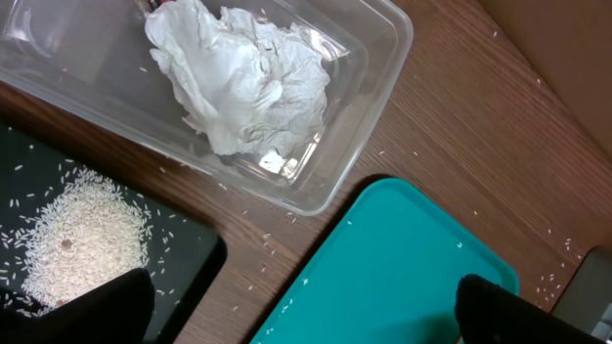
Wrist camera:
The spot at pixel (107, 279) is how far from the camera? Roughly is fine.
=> 33 cm
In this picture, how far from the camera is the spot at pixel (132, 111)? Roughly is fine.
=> 31 cm
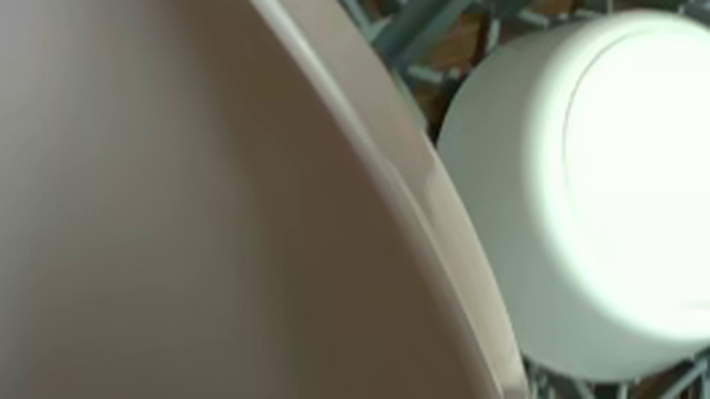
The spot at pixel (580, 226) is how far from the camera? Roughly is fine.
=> 22 cm
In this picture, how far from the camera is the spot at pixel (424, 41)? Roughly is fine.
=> 27 cm
